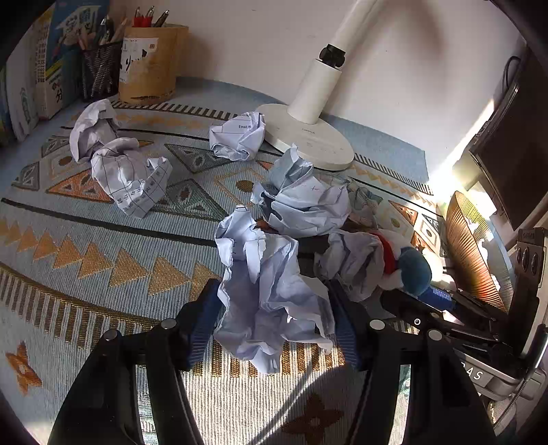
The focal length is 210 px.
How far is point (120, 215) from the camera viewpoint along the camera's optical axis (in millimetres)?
127

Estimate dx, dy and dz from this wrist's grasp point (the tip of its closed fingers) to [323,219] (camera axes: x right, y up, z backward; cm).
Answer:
(3.6, 4.1, -1.5)

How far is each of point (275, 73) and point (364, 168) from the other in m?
0.22

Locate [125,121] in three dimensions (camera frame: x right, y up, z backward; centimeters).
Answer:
(-17.8, 13.1, -18.7)

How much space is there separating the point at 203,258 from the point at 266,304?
0.06m

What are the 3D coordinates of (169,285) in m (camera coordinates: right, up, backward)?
(-0.062, -0.035, -0.114)

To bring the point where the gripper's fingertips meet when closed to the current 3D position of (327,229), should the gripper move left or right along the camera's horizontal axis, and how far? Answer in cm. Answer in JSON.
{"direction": "right", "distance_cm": 4.2}

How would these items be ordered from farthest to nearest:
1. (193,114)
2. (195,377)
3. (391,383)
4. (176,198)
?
(193,114) > (176,198) > (195,377) > (391,383)

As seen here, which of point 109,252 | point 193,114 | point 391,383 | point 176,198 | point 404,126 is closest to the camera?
point 391,383

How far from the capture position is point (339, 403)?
0.10 meters

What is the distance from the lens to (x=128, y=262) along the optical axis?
0.11 m

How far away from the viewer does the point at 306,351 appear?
0.387 feet

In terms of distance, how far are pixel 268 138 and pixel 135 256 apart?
0.19 meters

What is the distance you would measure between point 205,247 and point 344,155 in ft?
0.74

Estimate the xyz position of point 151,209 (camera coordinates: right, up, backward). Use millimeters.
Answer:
(-90, 14, -139)

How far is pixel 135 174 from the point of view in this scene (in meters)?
0.11

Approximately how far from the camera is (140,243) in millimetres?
122

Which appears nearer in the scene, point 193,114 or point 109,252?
point 109,252

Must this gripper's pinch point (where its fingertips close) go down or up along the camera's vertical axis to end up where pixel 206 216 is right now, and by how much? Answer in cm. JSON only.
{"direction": "up", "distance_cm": 4.4}

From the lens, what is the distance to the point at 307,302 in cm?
9.9

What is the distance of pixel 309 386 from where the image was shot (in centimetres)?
10.4

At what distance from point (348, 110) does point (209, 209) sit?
13.43 inches

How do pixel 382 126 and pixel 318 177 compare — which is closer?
pixel 318 177

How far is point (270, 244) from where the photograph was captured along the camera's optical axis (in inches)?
4.55

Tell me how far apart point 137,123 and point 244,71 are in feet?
0.66

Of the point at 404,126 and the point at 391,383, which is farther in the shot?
the point at 404,126

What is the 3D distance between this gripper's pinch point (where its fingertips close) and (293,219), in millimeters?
44
